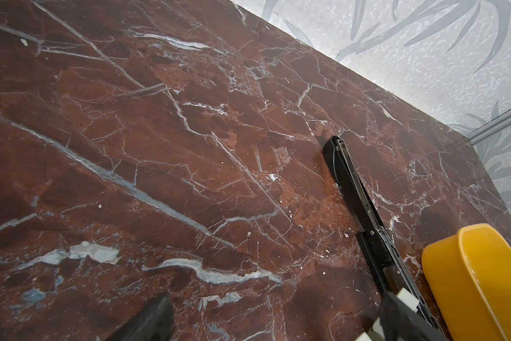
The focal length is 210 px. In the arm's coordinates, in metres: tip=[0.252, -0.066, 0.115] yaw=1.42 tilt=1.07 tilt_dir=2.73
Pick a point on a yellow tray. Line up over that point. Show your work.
Yellow tray: at (472, 285)
Going straight down, the gripper lands at: (218, 314)
Error right in the image ≈ 0.290 m
Error up in the image ≈ 0.029 m
Image right, in the arm's axes = (cos(yaw), sin(yaw)) = (cos(1.42), sin(1.42)) = (0.150, 0.989)
Image up, in the arm's axes = (-sin(yaw), cos(yaw)) = (-0.989, 0.150)
Move = error right · image right + error up · image up = 0.290 · (0.150, 0.989) + 0.029 · (-0.989, 0.150) = (0.015, 0.291) m
Target = tip + move = (0.252, -0.066) + (0.015, 0.291) = (0.267, 0.225) m
Distance to move = √(0.015² + 0.291²) = 0.291 m
Lined up before moving (within 0.02 m)? 0.291 ≥ 0.02, so no
